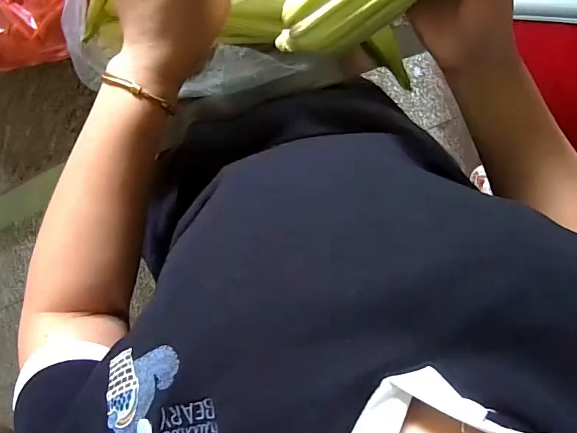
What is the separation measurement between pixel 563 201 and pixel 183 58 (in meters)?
0.287

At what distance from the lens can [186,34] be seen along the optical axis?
26.7cm

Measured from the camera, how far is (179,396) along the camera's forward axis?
0.496 feet

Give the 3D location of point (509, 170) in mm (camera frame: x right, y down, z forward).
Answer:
(160, -33, 300)

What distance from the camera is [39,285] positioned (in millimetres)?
275

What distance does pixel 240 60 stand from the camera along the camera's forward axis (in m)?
0.381

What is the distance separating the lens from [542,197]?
29.4 centimetres

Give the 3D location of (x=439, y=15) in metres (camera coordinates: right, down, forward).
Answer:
(0.101, -0.132, 0.267)

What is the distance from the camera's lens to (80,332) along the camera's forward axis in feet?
0.843

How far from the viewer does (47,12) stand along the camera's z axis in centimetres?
30.8

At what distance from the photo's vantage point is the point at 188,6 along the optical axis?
0.254 m

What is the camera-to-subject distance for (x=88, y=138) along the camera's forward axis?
0.284 metres

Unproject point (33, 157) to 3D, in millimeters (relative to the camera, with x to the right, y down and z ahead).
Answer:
(-278, -65, 436)
